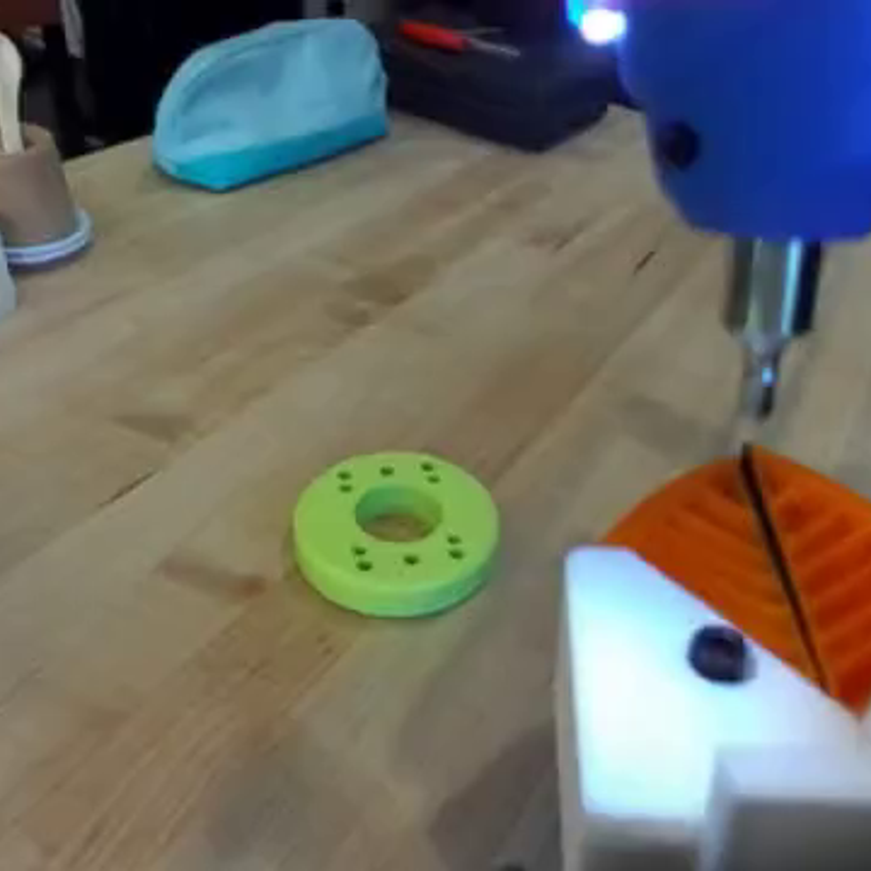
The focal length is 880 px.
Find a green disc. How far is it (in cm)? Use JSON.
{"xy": [393, 511], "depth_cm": 40.5}
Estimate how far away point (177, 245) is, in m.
0.591
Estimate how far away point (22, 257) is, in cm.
53.0
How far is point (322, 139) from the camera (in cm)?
72.1
